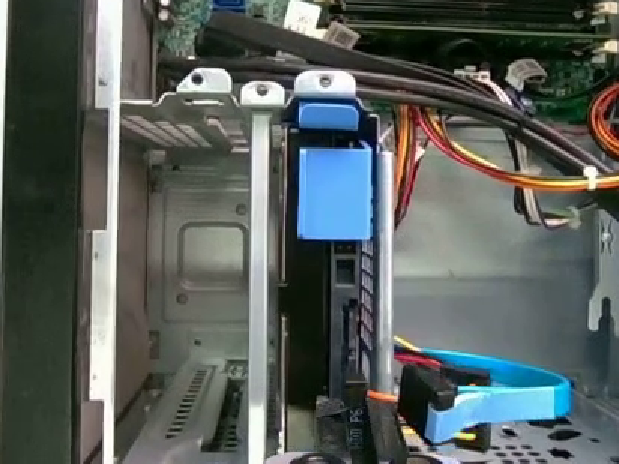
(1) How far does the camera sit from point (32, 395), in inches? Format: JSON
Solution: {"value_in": 5.9}
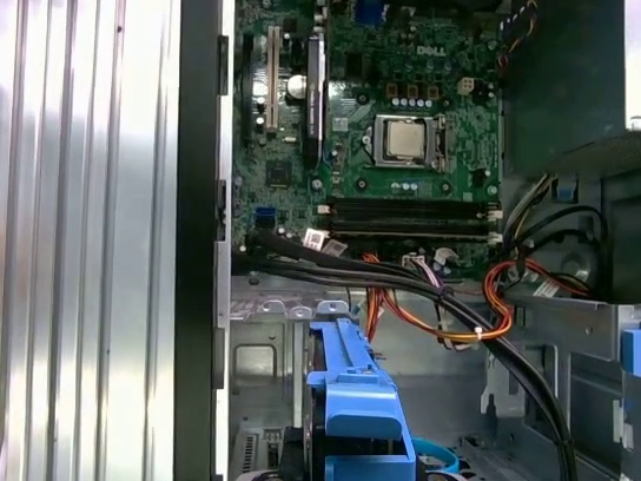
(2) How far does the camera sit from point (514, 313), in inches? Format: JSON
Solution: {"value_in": 15.0}
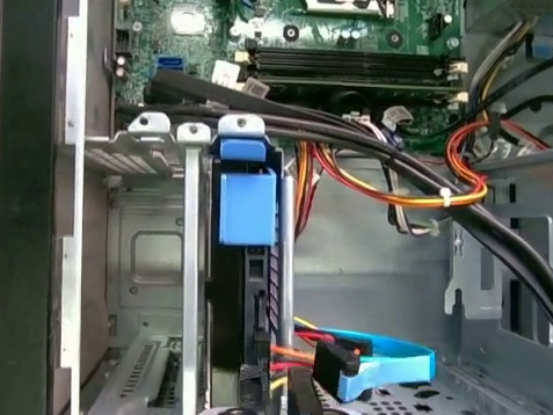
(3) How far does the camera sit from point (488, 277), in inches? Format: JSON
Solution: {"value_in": 11.3}
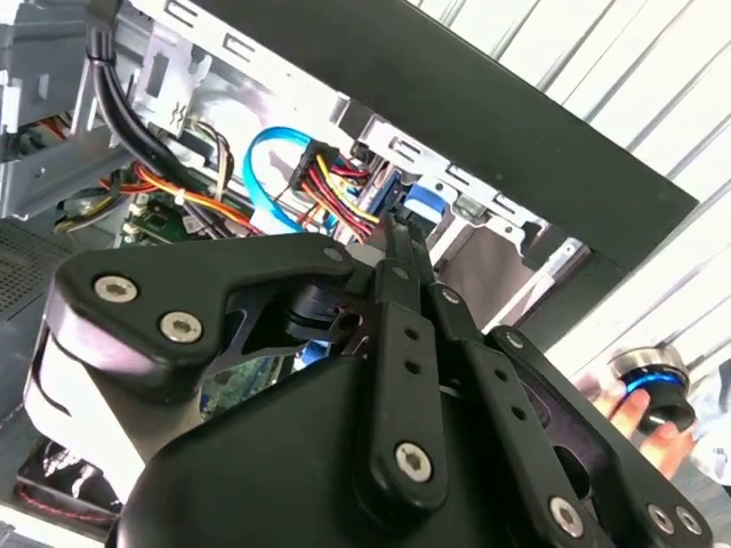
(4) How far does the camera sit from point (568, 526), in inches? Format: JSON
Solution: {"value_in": 2.6}
